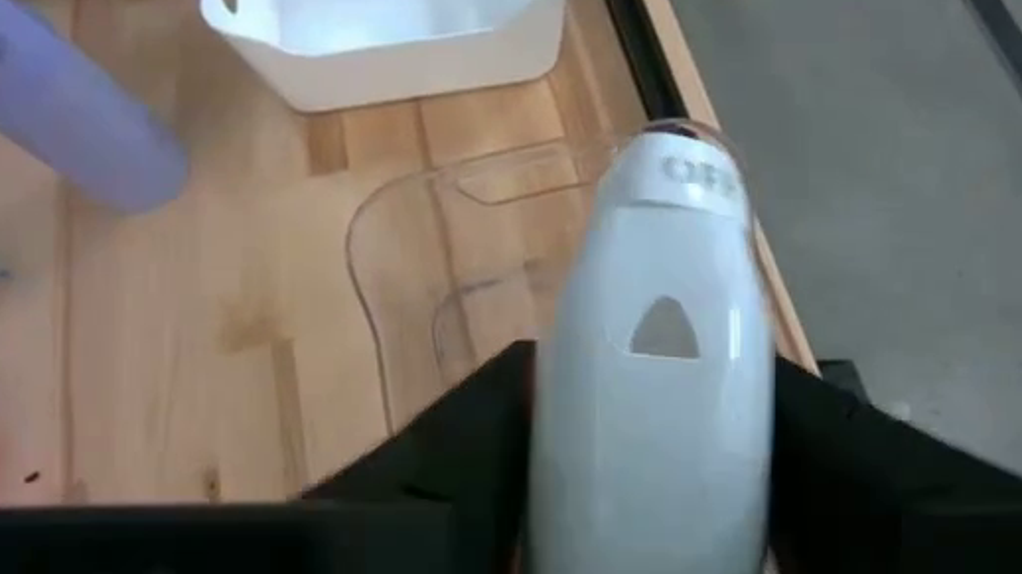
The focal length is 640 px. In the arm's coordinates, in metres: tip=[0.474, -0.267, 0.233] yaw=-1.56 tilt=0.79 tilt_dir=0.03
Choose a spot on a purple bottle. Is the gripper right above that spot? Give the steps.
Purple bottle: pixel (30, 85)
Spot straight below the gripper: (644, 372)
Gap right in the image ≈ -0.266 m
Gap up in the image ≈ 0.165 m
Image right, in the arm's axes = (cos(yaw), sin(yaw)) = (cos(-1.56), sin(-1.56)) = (0.011, -1.000)
Image up, in the arm's axes = (-sin(yaw), cos(yaw)) = (1.000, 0.011)
Move = gap right * image right + gap up * image up = -0.266 * (0.011, -1.000) + 0.165 * (1.000, 0.011) = (0.162, 0.268) m
Goal = tip + move = (0.474, -0.267) + (0.162, 0.268) = (0.636, 0.001) m
Distance to move = sqrt(0.162^2 + 0.268^2) = 0.313 m
Lined up (within 0.02 m)? 0.313 >= 0.02, so no
